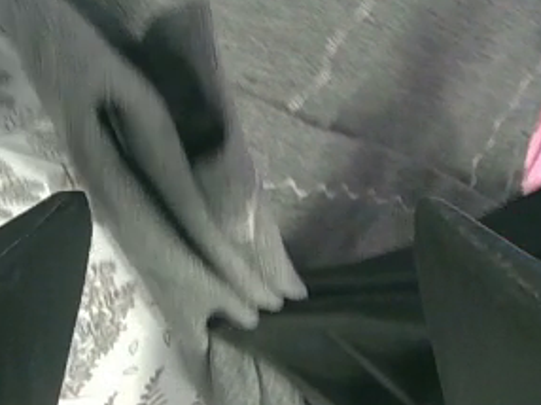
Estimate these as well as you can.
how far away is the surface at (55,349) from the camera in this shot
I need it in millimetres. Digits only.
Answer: 128
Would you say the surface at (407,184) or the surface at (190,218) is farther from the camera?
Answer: surface at (407,184)
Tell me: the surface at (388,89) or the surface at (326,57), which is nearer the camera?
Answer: surface at (326,57)
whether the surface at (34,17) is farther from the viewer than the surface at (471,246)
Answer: Yes.
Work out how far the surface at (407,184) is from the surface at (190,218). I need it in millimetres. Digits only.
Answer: 147
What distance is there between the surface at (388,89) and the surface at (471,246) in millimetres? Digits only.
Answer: 155
